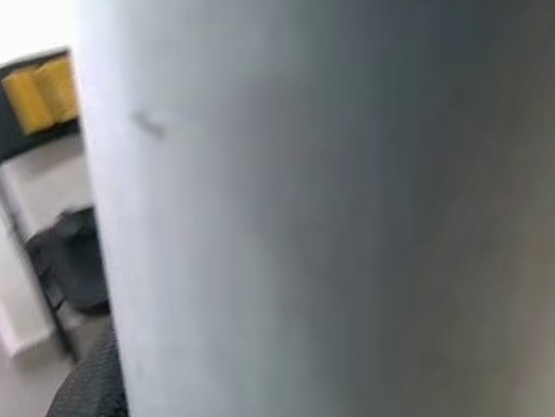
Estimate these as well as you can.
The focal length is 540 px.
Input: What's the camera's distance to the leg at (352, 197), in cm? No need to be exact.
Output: 5 cm
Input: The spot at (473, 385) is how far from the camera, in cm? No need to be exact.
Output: 6 cm
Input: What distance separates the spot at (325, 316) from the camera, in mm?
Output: 54 mm
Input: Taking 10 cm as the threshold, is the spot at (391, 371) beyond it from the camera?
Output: no
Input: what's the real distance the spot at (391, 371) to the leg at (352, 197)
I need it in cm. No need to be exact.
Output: 2 cm
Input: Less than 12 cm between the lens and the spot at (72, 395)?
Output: yes
